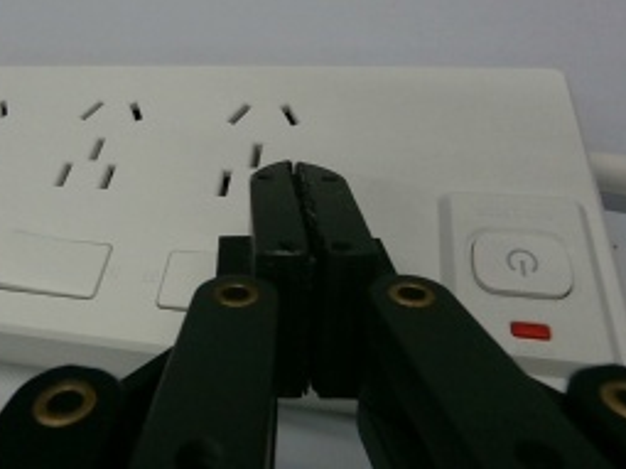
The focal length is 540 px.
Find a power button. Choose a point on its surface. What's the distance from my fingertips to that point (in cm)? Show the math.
Where the fingertips would meet: at (289, 205), depth: about 11.2 cm
Power button: at (521, 259), depth: about 10.5 cm
Ahead = object depth - fingertip depth = 10.5 - 11.2 = -0.7 cm
Right of the fingertips: about 4.5 cm
Down from the fingertips: about 1.0 cm
Straight-line distance = sqrt(ahead^2 + right^2 + down^2) = sqrt((-0.7)^2 + 4.5^2 + 1.0^2) = 4.7 cm
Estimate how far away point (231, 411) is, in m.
0.05
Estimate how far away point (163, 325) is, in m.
0.11
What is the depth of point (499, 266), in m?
0.10
